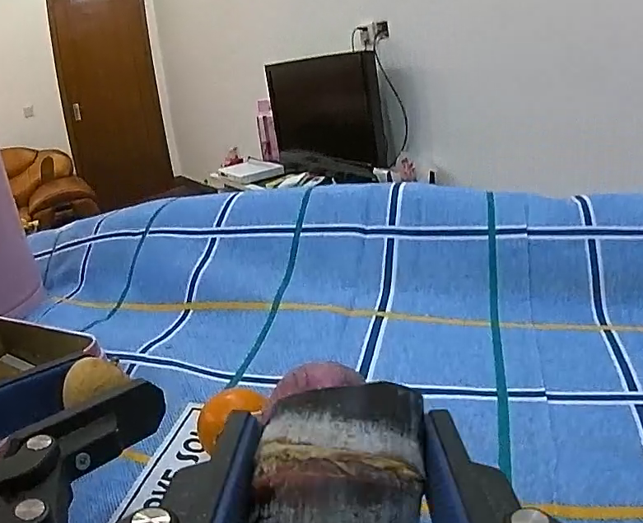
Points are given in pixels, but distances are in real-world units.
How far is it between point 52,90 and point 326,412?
4.531 m

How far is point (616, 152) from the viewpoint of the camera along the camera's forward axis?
1.165 m

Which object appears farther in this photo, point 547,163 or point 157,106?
point 157,106

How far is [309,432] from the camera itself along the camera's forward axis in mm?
97

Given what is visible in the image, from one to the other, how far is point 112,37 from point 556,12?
3.869 meters

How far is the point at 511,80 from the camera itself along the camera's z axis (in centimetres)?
138.2

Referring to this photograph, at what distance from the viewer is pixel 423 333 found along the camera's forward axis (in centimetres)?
31.5

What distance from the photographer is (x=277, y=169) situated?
2.367 m

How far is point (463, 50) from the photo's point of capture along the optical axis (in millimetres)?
1495

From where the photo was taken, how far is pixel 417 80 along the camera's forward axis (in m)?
1.718

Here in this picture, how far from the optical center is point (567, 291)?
32.4 cm

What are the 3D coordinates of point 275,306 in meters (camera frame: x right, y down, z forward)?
(-0.034, 0.033, 0.369)

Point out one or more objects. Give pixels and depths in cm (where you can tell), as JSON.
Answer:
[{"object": "dark layered cylinder", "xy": [337, 492], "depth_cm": 8.7}, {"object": "pear", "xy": [90, 376], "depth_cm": 14.7}, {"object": "tin", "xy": [25, 341], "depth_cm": 32.1}, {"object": "cloth", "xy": [576, 385], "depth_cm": 24.3}, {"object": "reddish-purple fruit", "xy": [317, 378]}]

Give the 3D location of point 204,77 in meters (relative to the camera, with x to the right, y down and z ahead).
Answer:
(-0.819, -1.291, 3.322)

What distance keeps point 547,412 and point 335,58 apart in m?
1.829

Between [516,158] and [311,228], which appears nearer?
[311,228]

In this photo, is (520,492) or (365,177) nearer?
(520,492)

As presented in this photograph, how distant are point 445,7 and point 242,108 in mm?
1706
